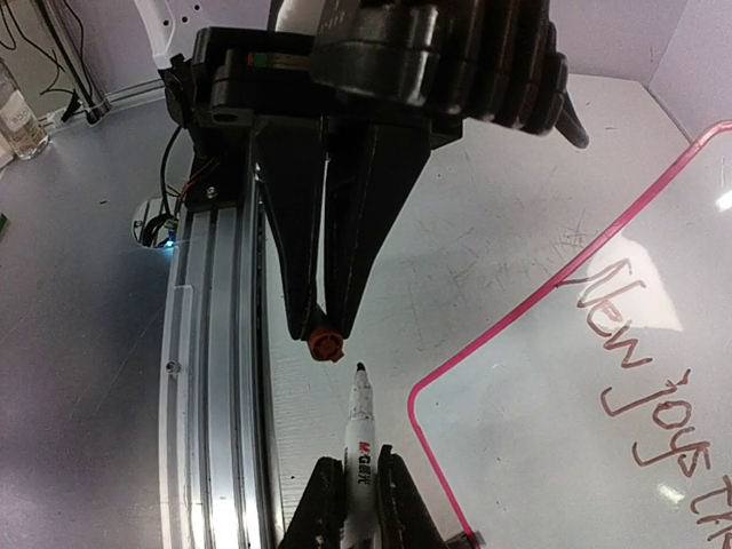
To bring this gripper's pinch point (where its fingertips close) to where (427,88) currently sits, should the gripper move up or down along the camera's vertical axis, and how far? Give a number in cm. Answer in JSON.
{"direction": "up", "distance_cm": 7.4}

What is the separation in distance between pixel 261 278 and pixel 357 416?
29.2cm

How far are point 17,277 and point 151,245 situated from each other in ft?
0.74

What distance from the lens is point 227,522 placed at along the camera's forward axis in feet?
0.88

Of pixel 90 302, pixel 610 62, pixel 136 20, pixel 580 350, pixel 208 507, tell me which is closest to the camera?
pixel 580 350

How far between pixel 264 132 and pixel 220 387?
27.3 cm

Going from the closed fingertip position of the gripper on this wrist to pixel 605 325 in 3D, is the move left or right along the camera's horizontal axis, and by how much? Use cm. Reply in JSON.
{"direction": "right", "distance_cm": 13.2}

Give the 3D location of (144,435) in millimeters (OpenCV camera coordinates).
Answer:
(-194, 143, 303)

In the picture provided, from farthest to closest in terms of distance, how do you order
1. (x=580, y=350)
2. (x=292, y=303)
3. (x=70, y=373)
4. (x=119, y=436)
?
(x=70, y=373), (x=119, y=436), (x=580, y=350), (x=292, y=303)

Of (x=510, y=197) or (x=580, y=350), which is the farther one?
(x=510, y=197)

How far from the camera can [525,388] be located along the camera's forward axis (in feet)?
0.72

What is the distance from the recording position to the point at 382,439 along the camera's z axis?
0.31m

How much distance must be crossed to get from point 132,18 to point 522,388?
2.157 feet

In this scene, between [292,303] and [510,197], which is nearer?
[292,303]

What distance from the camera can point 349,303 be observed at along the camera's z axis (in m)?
0.14

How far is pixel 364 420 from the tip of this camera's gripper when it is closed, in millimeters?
20

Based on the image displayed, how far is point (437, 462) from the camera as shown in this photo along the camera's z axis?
0.27 metres

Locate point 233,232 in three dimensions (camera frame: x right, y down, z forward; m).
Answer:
(-0.132, -0.048, 0.403)

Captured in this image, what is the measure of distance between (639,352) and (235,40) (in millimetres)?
227

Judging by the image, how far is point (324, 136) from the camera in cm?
11.4

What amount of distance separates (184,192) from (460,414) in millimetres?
377

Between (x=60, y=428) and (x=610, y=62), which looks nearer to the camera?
(x=60, y=428)

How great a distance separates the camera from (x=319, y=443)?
0.31 m

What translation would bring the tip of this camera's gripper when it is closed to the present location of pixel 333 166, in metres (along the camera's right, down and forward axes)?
(-0.011, -0.089, 0.036)

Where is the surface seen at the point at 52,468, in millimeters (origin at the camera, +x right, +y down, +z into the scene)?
(-307, 191, 280)

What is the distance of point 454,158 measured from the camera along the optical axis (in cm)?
46.0

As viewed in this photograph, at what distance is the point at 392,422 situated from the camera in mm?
315
